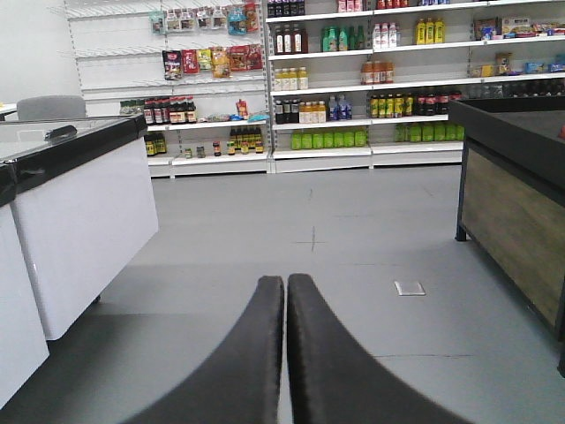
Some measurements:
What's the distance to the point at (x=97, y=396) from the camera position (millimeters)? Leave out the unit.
1448
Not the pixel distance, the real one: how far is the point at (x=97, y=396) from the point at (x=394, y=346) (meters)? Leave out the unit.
1.03
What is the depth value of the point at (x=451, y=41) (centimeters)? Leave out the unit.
384
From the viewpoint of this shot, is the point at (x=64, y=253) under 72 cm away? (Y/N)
N.
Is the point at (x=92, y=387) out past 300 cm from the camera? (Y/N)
N.
